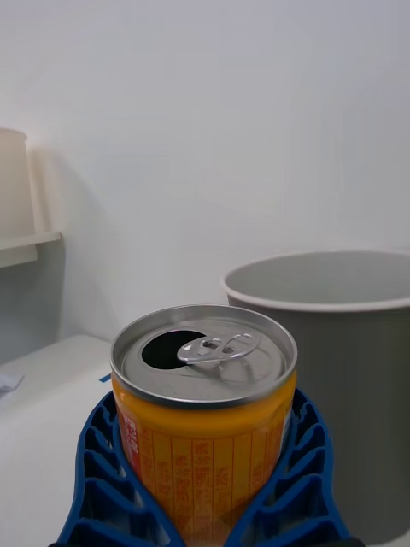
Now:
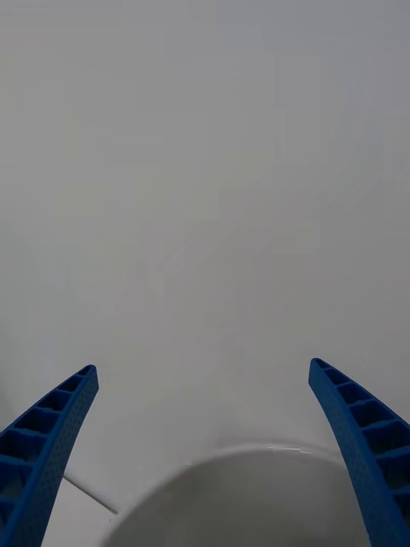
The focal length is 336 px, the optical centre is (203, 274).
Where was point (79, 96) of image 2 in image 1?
[218, 58]
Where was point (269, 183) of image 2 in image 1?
[331, 90]
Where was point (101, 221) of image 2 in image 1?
[221, 134]
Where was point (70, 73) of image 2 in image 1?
[215, 46]
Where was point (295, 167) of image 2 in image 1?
[345, 79]
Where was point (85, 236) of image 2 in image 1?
[208, 147]
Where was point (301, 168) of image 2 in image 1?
[349, 79]
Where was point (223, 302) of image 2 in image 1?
[299, 167]
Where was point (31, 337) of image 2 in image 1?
[146, 239]
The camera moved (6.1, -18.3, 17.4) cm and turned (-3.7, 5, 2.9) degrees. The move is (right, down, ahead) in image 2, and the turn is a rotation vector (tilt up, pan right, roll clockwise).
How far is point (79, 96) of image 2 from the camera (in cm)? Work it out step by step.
In image 1: (218, 58)
Lens distortion: small
Corrected for the turn = (218, 58) rotated by (3.7, -5, -2.9) degrees = (177, 26)
Shift in x = 177 - 79 = 98 px
Pixels from centre = 177 - 203 = -26 px
Depth = (focal length * move right - pixels from centre * move ahead) / shift = (336 * 6.1 - (-26) * 17.4) / 98 = (2049.6 - (-452.4)) / 98 = 2502 / 98 = 25.5 cm
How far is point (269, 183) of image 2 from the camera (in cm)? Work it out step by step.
In image 1: (331, 90)
Lens distortion: small
Corrected for the turn = (331, 90) rotated by (3.7, -5, -2.9) degrees = (293, 61)
Shift in y = 61 - 183 = -122 px
Pixels from centre = 61 - 274 = -213 px
Depth = (focal length * move down - pixels from centre * move ahead) / shift = (336 * (-18.3) - (-213) * 17.4) / (-122) = (-6148.8 - (-3706.2)) / (-122) = -2442.6 / (-122) = 20.0 cm
